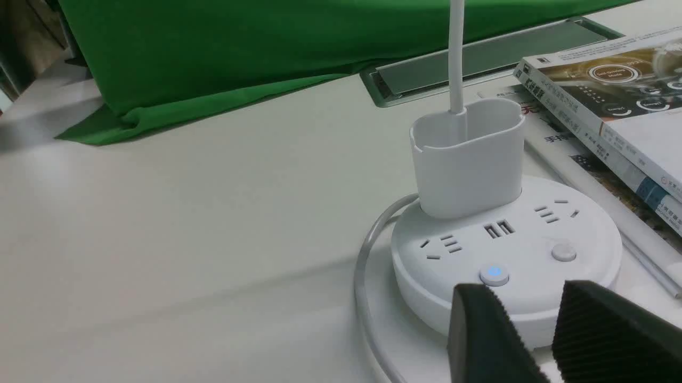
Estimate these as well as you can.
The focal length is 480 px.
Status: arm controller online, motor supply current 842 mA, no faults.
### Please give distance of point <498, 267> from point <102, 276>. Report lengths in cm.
Close to 32.2 cm.

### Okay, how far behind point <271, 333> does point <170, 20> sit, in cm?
Roughly 26.9 cm farther from the camera.

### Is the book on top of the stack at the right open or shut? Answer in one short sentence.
The book is shut.

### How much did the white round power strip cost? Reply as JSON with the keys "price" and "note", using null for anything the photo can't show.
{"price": null, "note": "The photo can't show what the power strip cost."}

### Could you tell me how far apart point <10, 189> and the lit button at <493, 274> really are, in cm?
57.1 cm or so.

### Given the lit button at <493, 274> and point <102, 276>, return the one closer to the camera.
The closer one is the lit button at <493, 274>.

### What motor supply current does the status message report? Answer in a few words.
842 mA

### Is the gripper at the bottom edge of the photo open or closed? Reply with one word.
Closed

